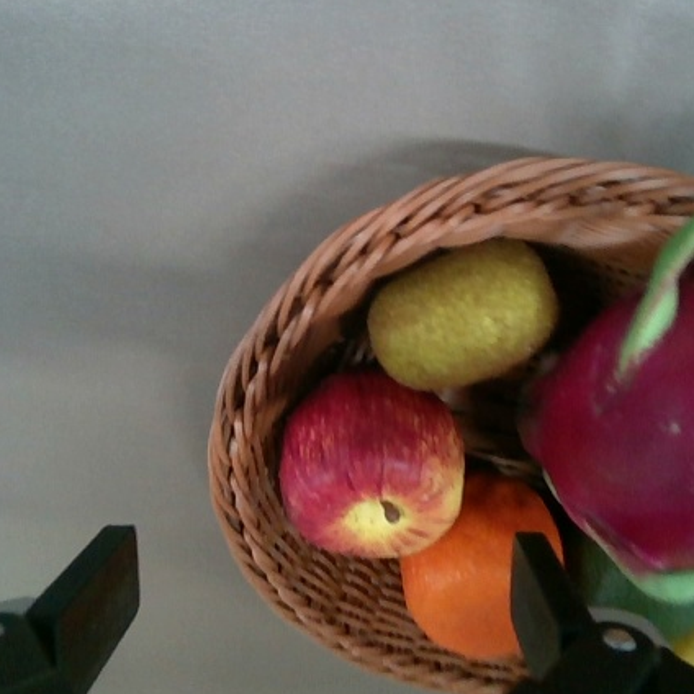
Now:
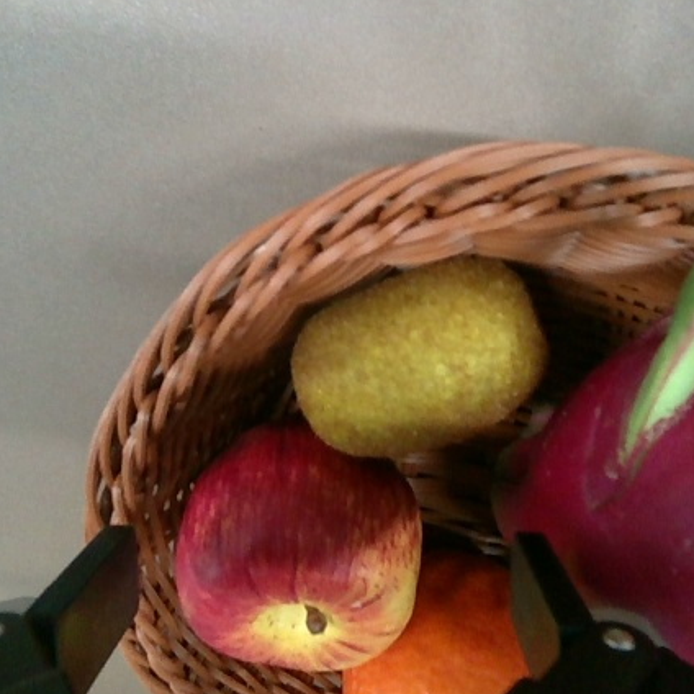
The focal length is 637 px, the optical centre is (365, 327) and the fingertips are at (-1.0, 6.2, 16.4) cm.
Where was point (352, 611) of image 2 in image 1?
[421, 503]
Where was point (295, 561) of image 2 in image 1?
[382, 467]
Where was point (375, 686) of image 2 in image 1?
[432, 567]
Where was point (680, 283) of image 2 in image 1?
[654, 256]
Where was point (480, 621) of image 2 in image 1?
[508, 516]
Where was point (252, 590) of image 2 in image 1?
[351, 489]
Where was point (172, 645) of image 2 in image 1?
[268, 547]
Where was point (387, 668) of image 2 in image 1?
[440, 552]
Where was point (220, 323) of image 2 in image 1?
[325, 293]
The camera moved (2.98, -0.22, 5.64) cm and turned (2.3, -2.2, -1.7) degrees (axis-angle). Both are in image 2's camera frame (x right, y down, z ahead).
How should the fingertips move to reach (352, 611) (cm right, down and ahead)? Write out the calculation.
In image 1: (421, 503)
Lens distortion: small
Without the rotation = (421, 503) rotated by (-2.3, 2.2, 1.7) degrees = (441, 534)
Disparity in x = 441 - 352 = 89 px
Pixels from centre = 441 - 365 = 76 px
Depth = (focal length * move right - pixels from centre * move ahead) / disparity = (637 * 2.98 - 76 * 5.64) / 89 = (1898.26 - 428.64) / 89 = 1469.62 / 89 = 16.5 cm
Right of the camera = (x - centre x) * depth / focal length = (352 - 365) * 16.5 / 637 = -0.3 cm
Down from the camera = (y - centre y) * depth / focal length = (611 - 327) * 16.5 / 637 = 7.4 cm
From the fingertips = (right, down, depth) - fingertips = (-0.3, 7.4, 16.5) - (-1.0, 6.2, 16.4) = (0.7, 1.2, 0.1) cm
Between the fingers? maybe
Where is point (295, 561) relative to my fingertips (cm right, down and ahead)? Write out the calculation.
In image 1: (382, 467)
Lens distortion: small
Without the rotation = (382, 467) rotated by (-2.3, 2.2, 1.7) degrees = (402, 495)
Disparity in x = 402 - 295 = 107 px
Pixels from centre = 402 - 365 = 37 px
Depth = (focal length * move right - pixels from centre * move ahead) / disparity = (637 * 2.98 - 37 * 5.64) / 107 = (1898.26 - 208.68) / 107 = 1689.58 / 107 = 15.8 cm
Right of the camera = (x - centre x) * depth / focal length = (295 - 365) * 15.8 / 637 = -1.7 cm
Down from the camera = (y - centre y) * depth / focal length = (561 - 327) * 15.8 / 637 = 5.8 cm
From the fingertips = (right, down, depth) - fingertips = (-1.7, 5.8, 15.8) - (-1.0, 6.2, 16.4) = (-0.7, -0.4, -0.6) cm
Between the fingers? yes
